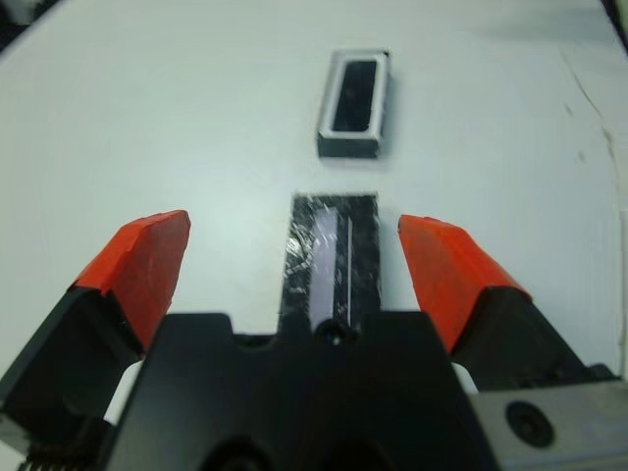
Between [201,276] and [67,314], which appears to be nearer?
[67,314]

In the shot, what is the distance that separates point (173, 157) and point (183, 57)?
0.530 feet

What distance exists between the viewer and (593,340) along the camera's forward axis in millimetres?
159

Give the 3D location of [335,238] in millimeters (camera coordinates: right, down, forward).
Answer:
(25, -5, 188)

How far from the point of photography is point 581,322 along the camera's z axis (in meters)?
0.16

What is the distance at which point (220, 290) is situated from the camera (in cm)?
20.5

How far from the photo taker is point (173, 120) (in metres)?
0.30

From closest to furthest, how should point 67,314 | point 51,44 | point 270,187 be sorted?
point 67,314 < point 270,187 < point 51,44

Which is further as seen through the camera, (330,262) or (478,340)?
(330,262)

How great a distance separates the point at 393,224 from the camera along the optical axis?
211 mm

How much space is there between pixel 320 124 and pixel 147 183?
0.16 meters

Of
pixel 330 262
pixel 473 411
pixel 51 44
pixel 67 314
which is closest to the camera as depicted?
pixel 473 411

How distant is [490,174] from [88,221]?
12.85 inches

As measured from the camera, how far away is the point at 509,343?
69 millimetres

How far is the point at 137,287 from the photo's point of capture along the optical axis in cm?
8.5

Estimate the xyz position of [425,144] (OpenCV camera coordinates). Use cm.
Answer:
(10.7, -8.4, 24.2)

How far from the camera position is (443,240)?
0.298ft

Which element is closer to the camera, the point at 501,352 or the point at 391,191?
the point at 501,352

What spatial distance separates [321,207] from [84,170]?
0.24 meters

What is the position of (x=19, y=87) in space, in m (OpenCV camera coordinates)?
(-0.363, -0.209, 0.375)

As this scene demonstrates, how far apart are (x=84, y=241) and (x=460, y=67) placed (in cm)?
37.7

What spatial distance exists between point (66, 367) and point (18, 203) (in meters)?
0.30

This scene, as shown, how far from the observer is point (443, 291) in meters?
0.09
